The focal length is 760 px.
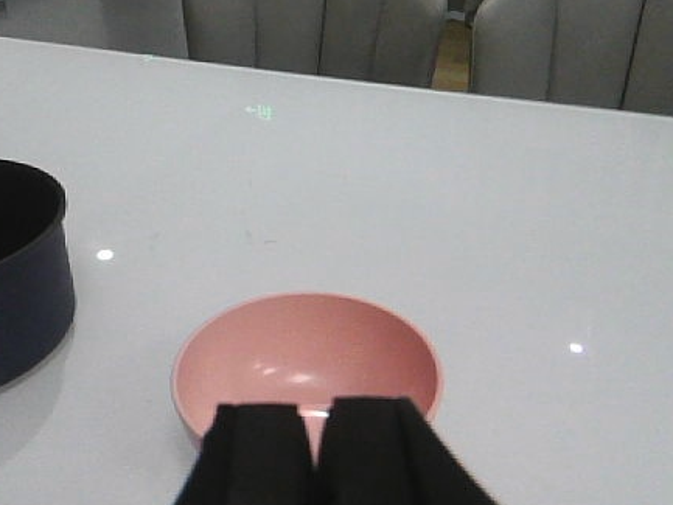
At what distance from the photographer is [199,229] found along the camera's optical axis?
615 millimetres

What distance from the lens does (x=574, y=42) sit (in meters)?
1.247

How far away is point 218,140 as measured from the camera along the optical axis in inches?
30.39

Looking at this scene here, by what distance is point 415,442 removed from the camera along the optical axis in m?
0.101

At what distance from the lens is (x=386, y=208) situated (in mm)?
652

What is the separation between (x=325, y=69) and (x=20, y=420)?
1124 mm

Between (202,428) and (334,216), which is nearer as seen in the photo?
(202,428)

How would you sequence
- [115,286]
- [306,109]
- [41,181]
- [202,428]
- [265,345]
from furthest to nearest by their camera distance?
[306,109]
[115,286]
[41,181]
[265,345]
[202,428]

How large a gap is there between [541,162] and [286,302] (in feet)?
1.289

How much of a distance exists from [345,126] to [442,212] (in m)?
0.205

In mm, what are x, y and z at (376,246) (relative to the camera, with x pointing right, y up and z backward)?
(31, 5, -599)

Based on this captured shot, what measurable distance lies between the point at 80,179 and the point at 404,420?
2.095ft

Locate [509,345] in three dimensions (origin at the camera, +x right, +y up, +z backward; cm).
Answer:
(11.0, -5.9, -49.5)

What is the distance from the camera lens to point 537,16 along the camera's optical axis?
1.219 meters

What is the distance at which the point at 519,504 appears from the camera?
1.268 ft

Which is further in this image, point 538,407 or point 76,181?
point 76,181

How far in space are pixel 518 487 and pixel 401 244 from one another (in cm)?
24.5

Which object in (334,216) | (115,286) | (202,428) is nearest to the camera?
(202,428)

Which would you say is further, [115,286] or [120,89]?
[120,89]

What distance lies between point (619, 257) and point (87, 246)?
40.6 cm

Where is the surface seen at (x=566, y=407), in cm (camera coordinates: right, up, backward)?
(13.1, -8.9, -44.8)

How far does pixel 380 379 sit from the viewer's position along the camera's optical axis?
1.391ft

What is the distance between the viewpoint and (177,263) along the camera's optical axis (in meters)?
0.568
